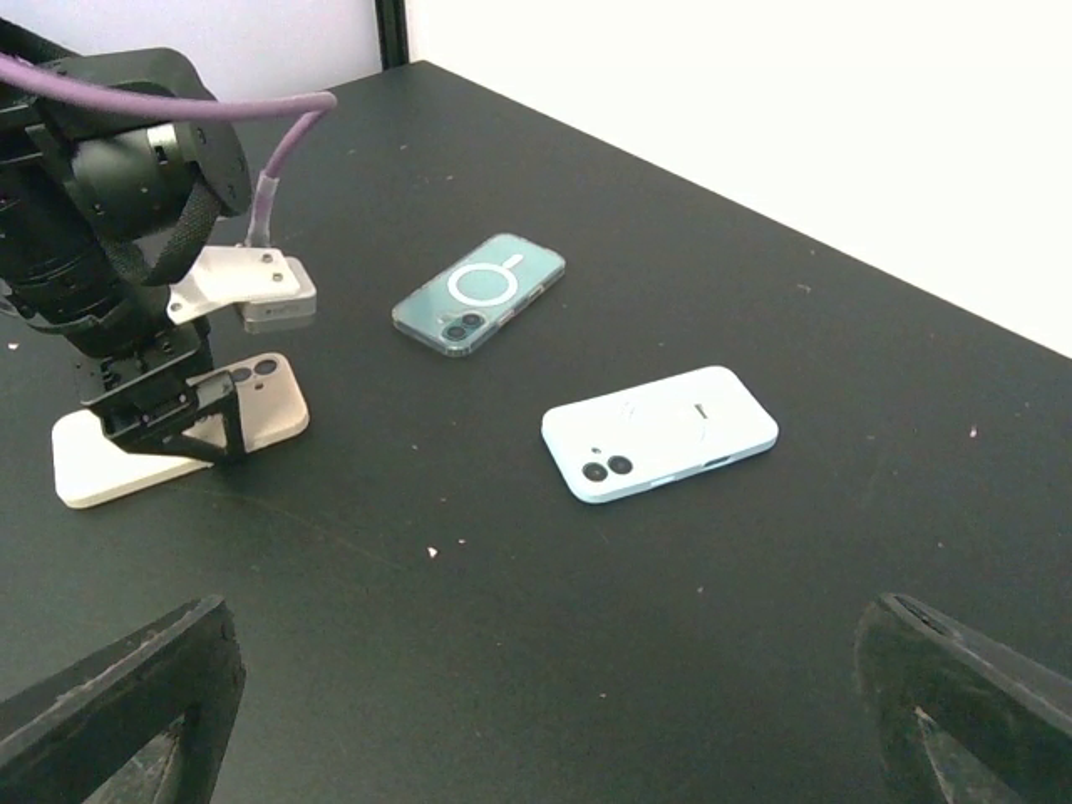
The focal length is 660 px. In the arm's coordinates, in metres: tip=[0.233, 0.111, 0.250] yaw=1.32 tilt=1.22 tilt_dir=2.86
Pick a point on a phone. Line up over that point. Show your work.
Phone: pixel (639, 439)
Going straight down, the gripper lands: below the picture
Error right in the picture ≈ 0.077 m
Error up in the picture ≈ 0.238 m
Picture right, in the arm's axes = (cos(yaw), sin(yaw)) = (cos(1.32), sin(1.32)) = (0.248, 0.969)
Picture up, in the arm's axes = (-sin(yaw), cos(yaw)) = (-0.969, 0.248)
Move = error right × picture right + error up × picture up = 0.077 × (0.248, 0.969) + 0.238 × (-0.969, 0.248) = (-0.212, 0.134) m
Goal = tip + move = (0.233, 0.111) + (-0.212, 0.134) = (0.021, 0.245) m
Distance to move = √((-0.212)² + 0.134²) = 0.251 m
Already lined up (within 0.02 m)? 0.251 ≥ 0.02, so no
